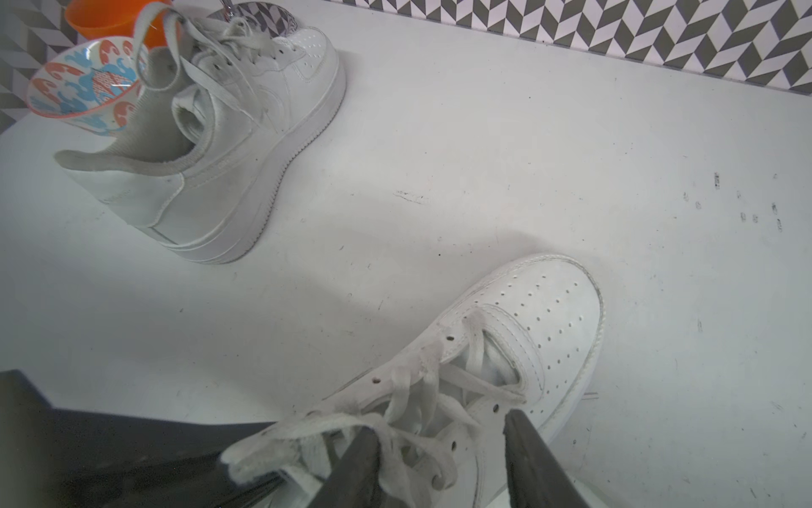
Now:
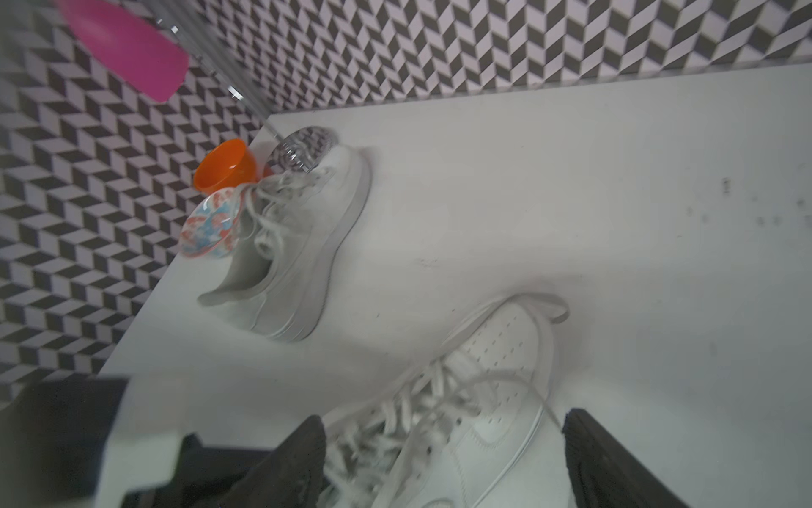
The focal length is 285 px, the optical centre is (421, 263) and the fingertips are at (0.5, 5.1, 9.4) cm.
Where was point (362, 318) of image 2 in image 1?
[320, 248]
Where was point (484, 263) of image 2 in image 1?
[478, 207]
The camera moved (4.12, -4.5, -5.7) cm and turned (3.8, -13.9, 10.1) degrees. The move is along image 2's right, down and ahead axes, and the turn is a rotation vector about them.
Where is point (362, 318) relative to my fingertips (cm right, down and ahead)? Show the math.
Same point in image 1: (320, 248)
Lens distortion: small, but non-square pixels can throw off triangulation
Estimated depth ≈ 33.2 cm
Right of the camera ≈ -6.9 cm
Down from the camera ≈ 5.9 cm
Offset = (right, down, depth) - fingertips = (-6.9, 5.9, 33.2) - (0.5, 5.1, 9.4) = (-7.4, 0.8, 23.8) cm
Between the fingers? no
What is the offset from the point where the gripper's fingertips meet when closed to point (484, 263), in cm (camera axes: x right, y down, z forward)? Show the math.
Same point in image 1: (478, 207)
Lens distortion: small
Corrected for the turn = (478, 207) rotated by (-3.8, 13.9, -10.1) degrees = (543, 207)
Shift in x = 543 - 484 = 59 px
Pixels from centre = 543 - 421 = 122 px
Depth = (focal length × move right - pixels from centre × move ahead) / shift = (285 × 4.12 - 122 × (-5.7)) / 59 = (1174.2 - (-695.4)) / 59 = 1869.6 / 59 = 31.7 cm
Right of the camera = (x - centre x) × depth / focal length = (484 - 421) × 31.7 / 285 = 7.0 cm
Down from the camera = (y - centre y) × depth / focal length = (263 - 263) × 31.7 / 285 = 0.0 cm
Offset = (right, down, depth) - fingertips = (7.0, 0.0, 31.7) - (0.5, 5.1, 9.4) = (6.5, -5.1, 22.3) cm
Between the fingers? no
